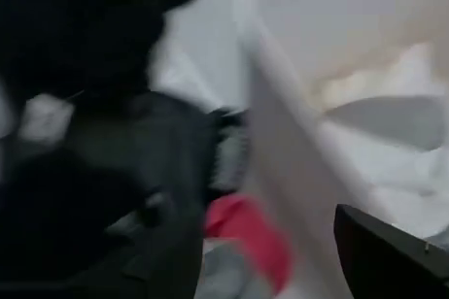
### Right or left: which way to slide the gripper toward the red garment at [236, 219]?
left

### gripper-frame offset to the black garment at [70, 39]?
left by 0.210 meters, then up by 0.065 meters, then forward by 0.296 meters

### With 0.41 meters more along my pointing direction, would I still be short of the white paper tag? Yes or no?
no

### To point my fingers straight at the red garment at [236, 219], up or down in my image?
down

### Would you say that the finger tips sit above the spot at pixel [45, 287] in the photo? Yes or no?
yes

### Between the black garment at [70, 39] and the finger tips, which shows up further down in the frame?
the finger tips

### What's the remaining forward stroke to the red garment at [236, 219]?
0.176 meters

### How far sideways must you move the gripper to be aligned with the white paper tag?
left by 0.227 meters

